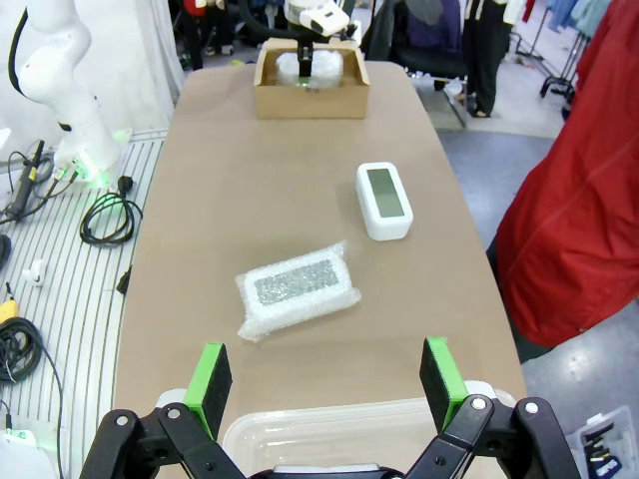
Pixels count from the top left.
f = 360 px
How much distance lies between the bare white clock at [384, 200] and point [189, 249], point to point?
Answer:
13.0in.
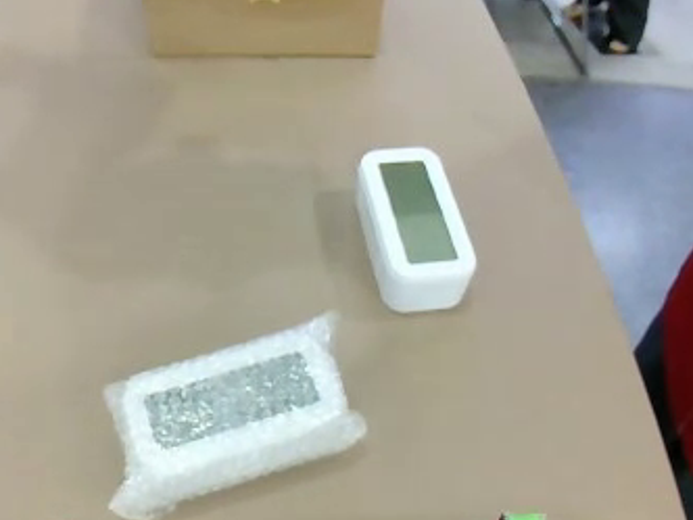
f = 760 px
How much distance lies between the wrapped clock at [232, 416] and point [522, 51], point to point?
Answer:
86.9in.
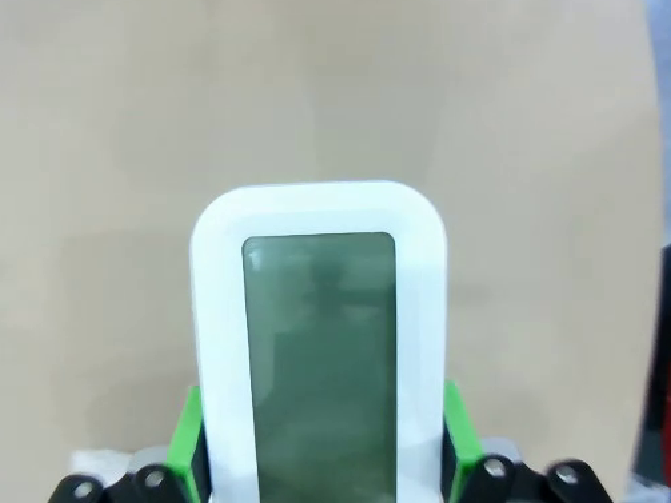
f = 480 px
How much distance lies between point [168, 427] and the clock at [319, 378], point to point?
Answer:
9.7in.
